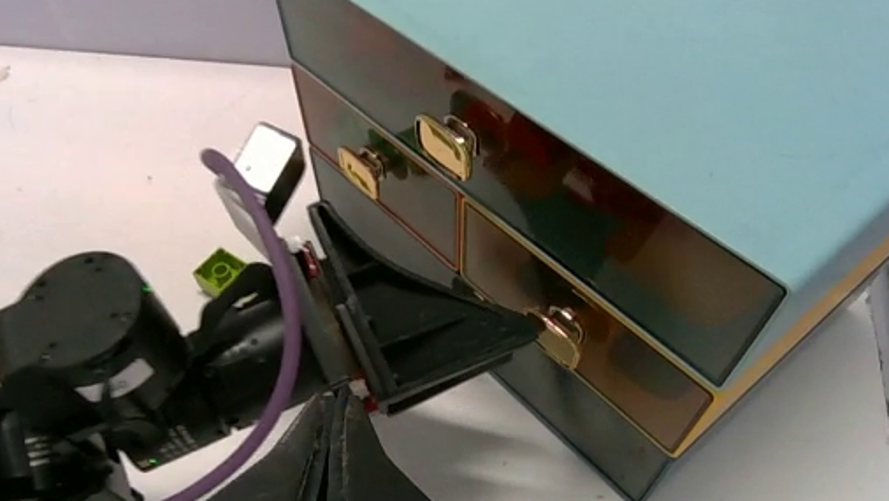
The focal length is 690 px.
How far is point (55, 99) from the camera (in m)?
0.709
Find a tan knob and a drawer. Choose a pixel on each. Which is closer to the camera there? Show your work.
Tan knob: pixel (563, 338), depth ≈ 34.8 cm
Drawer: pixel (694, 297), depth ≈ 27.2 cm
Compare the depths: 27.2 < 34.8
Answer: drawer
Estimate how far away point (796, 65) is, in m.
0.287
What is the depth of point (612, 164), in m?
0.268
